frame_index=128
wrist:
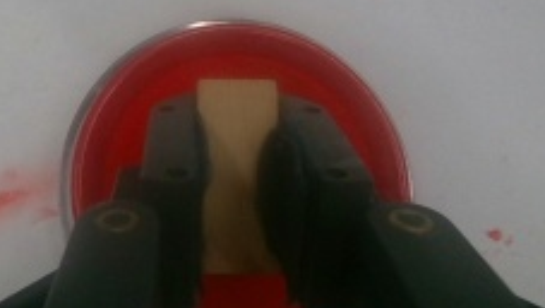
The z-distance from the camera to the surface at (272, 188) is nine centimetres.
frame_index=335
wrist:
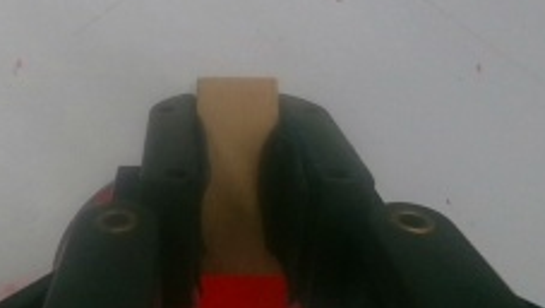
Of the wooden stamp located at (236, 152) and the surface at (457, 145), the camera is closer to the wooden stamp located at (236, 152).
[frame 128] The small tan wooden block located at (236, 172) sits nine centimetres from the camera.
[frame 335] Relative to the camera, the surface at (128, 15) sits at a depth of twenty-one centimetres.
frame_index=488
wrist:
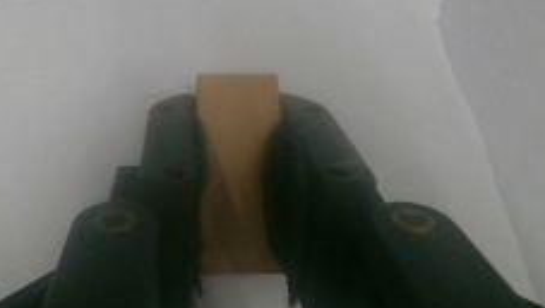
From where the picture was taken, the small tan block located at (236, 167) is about nine centimetres away.
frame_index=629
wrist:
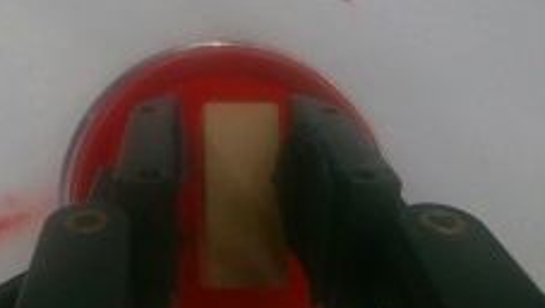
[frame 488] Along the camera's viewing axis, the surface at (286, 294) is eleven centimetres out.
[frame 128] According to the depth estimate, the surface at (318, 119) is nine centimetres from the camera.
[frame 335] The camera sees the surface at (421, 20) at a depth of twenty-six centimetres.
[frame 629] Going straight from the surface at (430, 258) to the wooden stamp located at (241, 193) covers four centimetres.
